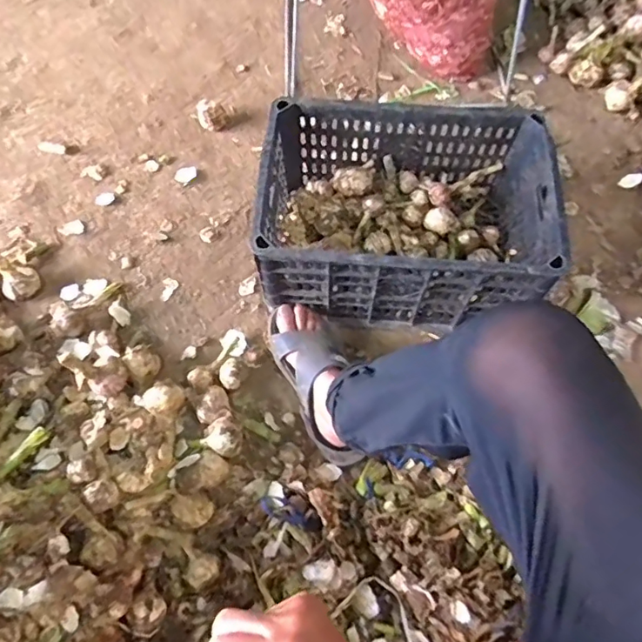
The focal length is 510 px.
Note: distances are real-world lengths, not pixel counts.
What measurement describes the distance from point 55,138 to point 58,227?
23.7 centimetres

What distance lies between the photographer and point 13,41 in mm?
1199

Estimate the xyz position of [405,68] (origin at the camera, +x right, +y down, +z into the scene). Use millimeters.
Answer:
(188, -560, 1135)

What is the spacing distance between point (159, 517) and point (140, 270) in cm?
43.8

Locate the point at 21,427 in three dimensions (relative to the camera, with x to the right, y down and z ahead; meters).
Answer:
(-0.454, 0.161, 0.776)

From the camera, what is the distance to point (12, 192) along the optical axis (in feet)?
3.36

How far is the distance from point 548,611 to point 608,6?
4.158 feet

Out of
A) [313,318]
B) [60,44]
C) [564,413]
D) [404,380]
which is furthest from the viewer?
[60,44]

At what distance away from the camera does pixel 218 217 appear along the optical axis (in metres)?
0.99

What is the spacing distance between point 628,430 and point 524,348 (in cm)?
9.0

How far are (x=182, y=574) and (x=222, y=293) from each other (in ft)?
1.50

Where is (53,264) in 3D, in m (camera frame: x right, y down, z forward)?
(-0.495, -0.105, 0.947)

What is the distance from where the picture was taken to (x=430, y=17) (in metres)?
1.00

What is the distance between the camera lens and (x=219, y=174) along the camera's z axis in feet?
3.42

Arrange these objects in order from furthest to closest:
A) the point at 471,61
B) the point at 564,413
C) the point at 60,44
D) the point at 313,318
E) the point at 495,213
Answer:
the point at 60,44, the point at 471,61, the point at 495,213, the point at 313,318, the point at 564,413

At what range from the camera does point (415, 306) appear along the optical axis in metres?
0.84

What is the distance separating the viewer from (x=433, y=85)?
3.619ft

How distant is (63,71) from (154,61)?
207mm

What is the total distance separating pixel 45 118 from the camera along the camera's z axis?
1107 mm

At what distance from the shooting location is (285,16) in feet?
3.90

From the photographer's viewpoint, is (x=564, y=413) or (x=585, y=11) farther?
(x=585, y=11)

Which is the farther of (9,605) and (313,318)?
(313,318)

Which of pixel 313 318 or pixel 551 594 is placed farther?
pixel 313 318
